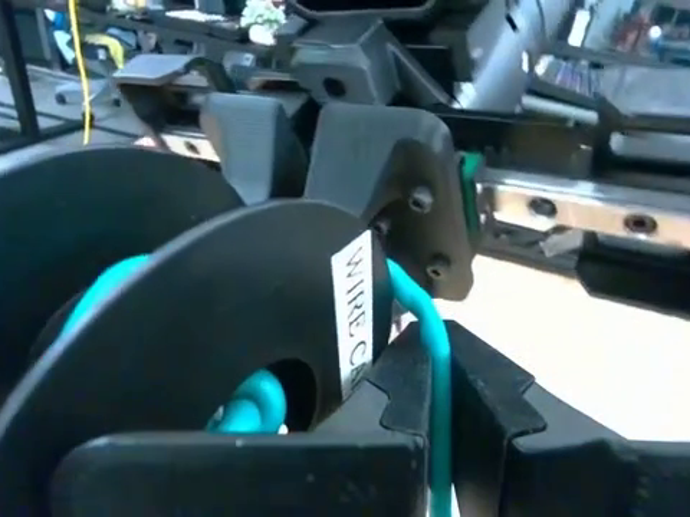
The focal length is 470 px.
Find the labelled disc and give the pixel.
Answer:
(352, 308)

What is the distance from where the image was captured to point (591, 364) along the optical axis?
38.8 cm

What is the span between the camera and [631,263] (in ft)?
0.363

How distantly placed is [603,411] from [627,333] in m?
0.125

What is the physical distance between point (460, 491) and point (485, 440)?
2.1cm

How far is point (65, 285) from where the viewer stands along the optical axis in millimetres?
77

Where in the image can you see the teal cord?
[434,352]

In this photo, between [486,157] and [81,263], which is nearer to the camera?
[81,263]

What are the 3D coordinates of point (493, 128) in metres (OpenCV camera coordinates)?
(0.035, -0.031, 0.108)

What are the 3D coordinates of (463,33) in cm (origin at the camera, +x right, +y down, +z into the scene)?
(3.1, -5.9, 12.0)

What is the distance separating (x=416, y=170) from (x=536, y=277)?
439 mm

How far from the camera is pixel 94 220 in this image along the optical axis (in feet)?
0.254

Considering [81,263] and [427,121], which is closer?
[81,263]

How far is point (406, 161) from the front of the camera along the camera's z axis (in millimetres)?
103

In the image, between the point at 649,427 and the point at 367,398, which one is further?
the point at 649,427

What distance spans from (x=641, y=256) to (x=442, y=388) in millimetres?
66

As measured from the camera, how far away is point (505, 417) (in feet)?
0.197

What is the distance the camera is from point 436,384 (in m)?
0.083

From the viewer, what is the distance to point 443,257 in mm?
123
